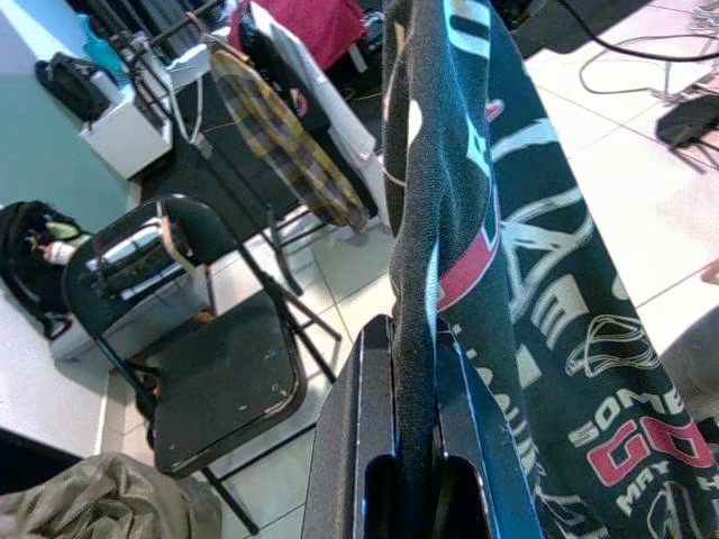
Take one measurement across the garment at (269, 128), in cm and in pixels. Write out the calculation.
Physical span ≈ 62.7 cm
Opposite edges: (210, 56), (348, 224)
Span in pixels = √((348 − 210)² + (224 − 56)²) = 217 px
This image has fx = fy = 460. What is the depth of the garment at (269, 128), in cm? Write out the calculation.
Depth = focal length × physical span ÷ span in pixels = 460 × 62.7 ÷ 217 = 132.9 cm
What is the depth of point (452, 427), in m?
0.068
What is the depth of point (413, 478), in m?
0.070
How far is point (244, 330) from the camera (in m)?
1.047
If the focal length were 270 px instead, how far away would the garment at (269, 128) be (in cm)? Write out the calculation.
Depth = focal length × physical span ÷ span in pixels = 270 × 62.7 ÷ 217 = 78.0 cm
